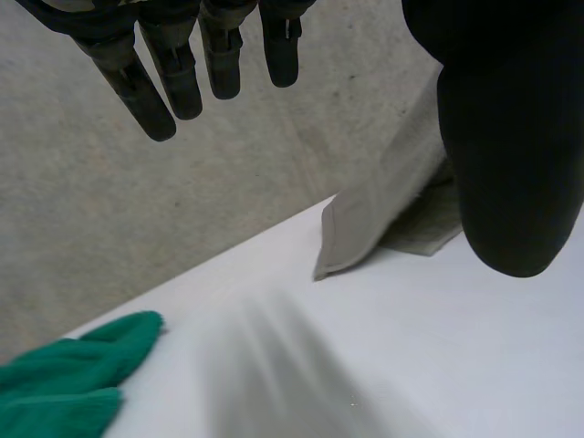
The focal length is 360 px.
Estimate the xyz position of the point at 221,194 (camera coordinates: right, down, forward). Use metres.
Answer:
(-0.112, -0.043, 0.563)

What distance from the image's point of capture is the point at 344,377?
251 millimetres

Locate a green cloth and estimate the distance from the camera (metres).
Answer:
(73, 374), 0.316 metres

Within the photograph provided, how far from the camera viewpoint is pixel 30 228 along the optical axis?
1.599 feet

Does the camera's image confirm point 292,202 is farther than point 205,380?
Yes

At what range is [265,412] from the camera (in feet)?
0.799

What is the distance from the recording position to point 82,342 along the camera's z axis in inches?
14.13

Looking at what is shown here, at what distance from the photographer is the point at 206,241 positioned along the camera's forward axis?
0.569 m

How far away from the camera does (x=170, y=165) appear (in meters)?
0.530

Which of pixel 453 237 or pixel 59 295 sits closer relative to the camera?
pixel 453 237

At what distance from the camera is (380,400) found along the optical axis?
22.7 cm

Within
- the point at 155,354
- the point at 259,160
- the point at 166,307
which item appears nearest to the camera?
the point at 155,354

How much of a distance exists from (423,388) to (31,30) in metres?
0.576

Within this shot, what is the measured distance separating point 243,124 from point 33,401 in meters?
0.420

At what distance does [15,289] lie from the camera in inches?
19.50

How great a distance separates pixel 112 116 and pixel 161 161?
0.087 metres

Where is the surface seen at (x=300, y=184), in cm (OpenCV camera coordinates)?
(1.3, -6.3, 60.3)

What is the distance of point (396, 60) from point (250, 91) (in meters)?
0.265
